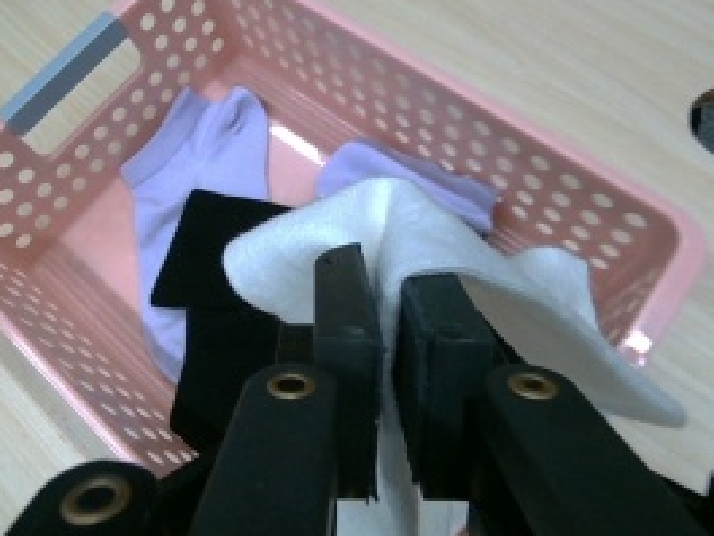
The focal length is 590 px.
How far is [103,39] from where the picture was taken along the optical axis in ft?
0.96

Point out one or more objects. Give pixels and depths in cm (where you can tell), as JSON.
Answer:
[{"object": "pink basket", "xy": [25, 206], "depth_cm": 31.1}, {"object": "black sock", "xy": [219, 327], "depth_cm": 28.6}, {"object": "white sock", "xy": [402, 241]}]

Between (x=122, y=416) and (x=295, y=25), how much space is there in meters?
0.21

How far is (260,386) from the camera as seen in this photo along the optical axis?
0.236 ft

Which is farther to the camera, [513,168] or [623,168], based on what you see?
[623,168]

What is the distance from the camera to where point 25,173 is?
11.83 inches

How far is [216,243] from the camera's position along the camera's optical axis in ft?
1.05

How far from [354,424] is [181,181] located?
11.54 inches

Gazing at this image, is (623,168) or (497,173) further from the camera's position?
(623,168)

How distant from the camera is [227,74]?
0.37 metres

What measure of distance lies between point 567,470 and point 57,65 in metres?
0.31

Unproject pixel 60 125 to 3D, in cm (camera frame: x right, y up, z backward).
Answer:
(-19.6, 9.5, -37.5)

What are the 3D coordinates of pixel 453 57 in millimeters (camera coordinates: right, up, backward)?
(59, 129, -360)

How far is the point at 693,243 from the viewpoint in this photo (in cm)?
22.5

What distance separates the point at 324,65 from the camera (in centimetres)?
31.8

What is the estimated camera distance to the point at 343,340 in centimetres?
7.8

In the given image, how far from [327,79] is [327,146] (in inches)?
1.57

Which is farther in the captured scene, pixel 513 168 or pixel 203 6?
pixel 203 6
